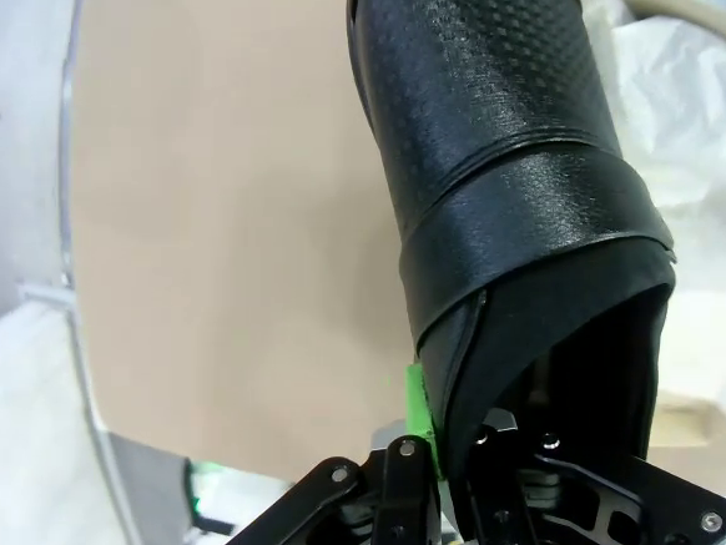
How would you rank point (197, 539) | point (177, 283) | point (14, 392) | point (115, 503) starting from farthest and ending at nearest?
point (115, 503) → point (14, 392) → point (197, 539) → point (177, 283)

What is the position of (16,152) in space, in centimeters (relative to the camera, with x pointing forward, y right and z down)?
(139.8, -139.4, -48.1)

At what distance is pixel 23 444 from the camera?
47.86 inches

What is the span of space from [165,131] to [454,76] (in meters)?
0.368

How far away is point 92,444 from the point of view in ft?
5.387

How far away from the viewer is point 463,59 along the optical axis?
10.2 cm

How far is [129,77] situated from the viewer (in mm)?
376

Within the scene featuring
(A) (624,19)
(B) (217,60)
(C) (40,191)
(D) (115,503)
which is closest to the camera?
(A) (624,19)

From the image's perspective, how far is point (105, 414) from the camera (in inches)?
20.86

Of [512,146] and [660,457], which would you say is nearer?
[512,146]

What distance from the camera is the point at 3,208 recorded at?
1.487 metres

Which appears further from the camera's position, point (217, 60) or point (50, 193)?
point (50, 193)

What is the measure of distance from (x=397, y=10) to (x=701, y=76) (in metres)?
0.258

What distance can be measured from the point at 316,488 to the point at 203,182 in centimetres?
36.2

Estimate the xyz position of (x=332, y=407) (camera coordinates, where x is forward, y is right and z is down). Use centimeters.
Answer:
(47.5, -3.3, 14.5)

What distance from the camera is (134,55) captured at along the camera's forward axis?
1.206 ft

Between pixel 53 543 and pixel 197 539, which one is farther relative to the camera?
pixel 53 543

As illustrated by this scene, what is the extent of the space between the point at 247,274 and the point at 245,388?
135mm

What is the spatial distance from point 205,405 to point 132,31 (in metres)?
0.417

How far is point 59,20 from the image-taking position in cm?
121.7

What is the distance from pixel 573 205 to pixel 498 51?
0.044 m

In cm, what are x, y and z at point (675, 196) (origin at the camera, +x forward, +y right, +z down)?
(24.7, 20.6, -5.1)

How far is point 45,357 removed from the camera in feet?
4.556
